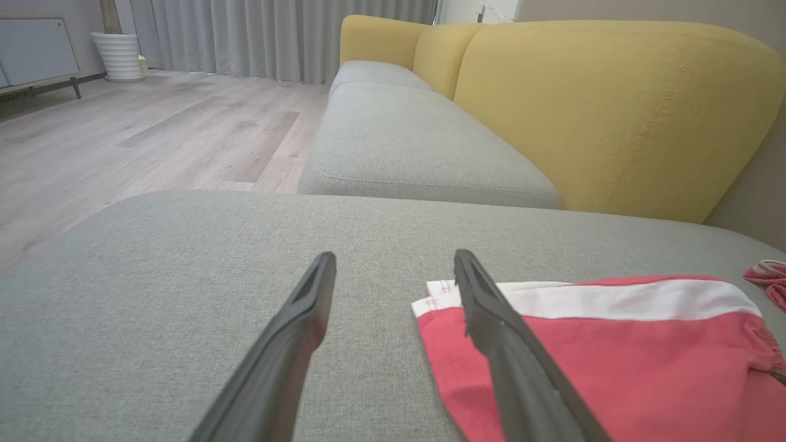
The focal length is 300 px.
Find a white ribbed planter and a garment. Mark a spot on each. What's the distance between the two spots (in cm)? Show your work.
White ribbed planter: at (118, 46), depth ≈ 234.4 cm
Garment: at (661, 345), depth ≈ 21.0 cm
Gap across the image ≈ 295.7 cm
Depth gap = 234.4 - 21.0 = 213.4 cm
Distance = √(gap across the image² + depth gap²) = √(295.7² + 213.4²) = 364.7 cm
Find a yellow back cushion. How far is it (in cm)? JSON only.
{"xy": [634, 103], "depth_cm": 53.8}
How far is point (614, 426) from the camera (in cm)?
16.2
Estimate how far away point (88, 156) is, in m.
1.233
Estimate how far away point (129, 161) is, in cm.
123.9
